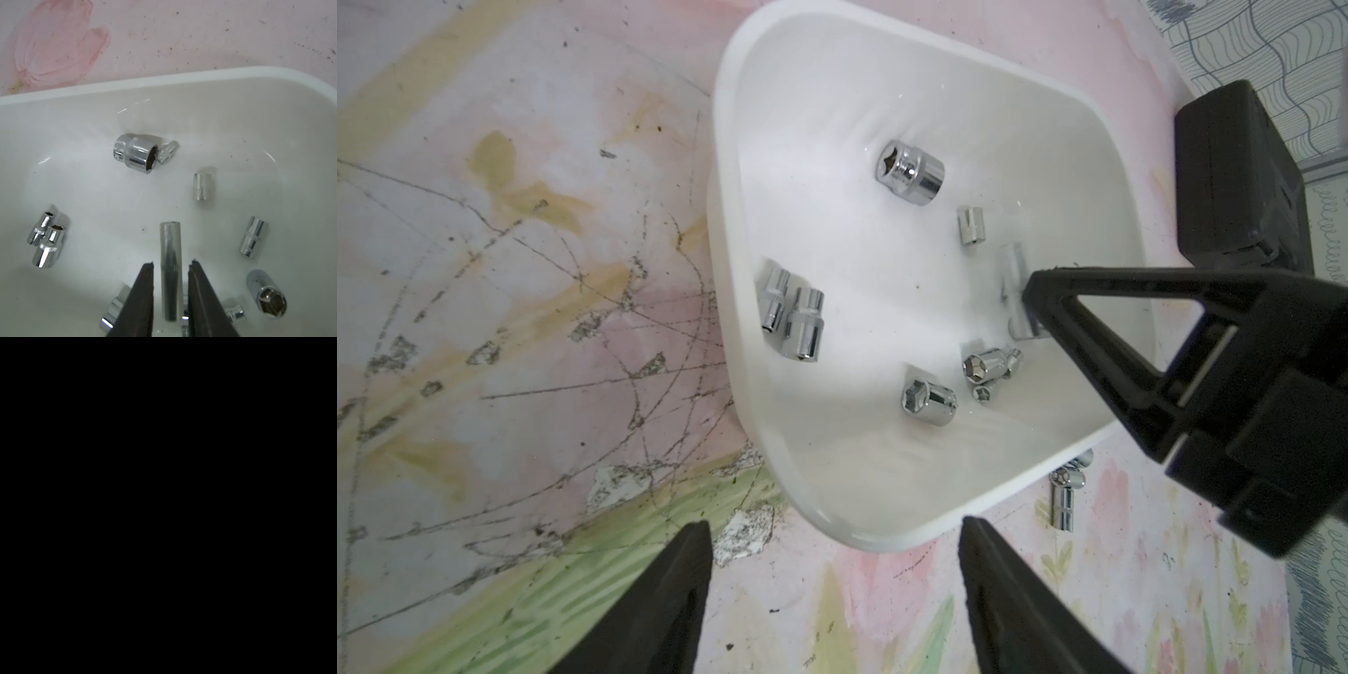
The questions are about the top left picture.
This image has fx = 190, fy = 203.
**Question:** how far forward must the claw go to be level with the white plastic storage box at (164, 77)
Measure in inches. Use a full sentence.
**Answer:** Only counting the approach direction, the white plastic storage box at (164, 77) is forward of the fingertip plane by 1.8 inches.

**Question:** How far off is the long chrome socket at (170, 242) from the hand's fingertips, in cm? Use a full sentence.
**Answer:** The distance separating the long chrome socket at (170, 242) from the fingertips is 2.2 centimetres.

